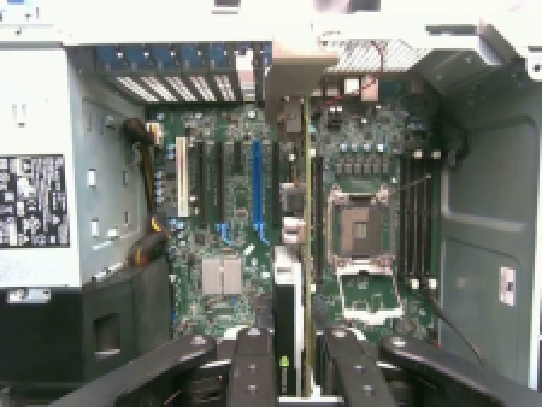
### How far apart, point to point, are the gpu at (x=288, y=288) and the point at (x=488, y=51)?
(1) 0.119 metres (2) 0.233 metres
(2)

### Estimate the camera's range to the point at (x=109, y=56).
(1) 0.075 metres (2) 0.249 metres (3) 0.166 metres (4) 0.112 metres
(2)

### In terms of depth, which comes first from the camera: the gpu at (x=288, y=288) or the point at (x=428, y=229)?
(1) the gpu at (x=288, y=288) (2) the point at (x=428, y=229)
(1)

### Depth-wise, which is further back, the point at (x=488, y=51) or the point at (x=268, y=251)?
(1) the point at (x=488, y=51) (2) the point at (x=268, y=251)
(2)

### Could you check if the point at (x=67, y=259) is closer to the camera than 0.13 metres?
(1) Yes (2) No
(2)

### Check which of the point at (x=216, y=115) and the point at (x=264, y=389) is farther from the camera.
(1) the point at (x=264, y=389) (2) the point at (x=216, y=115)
(2)

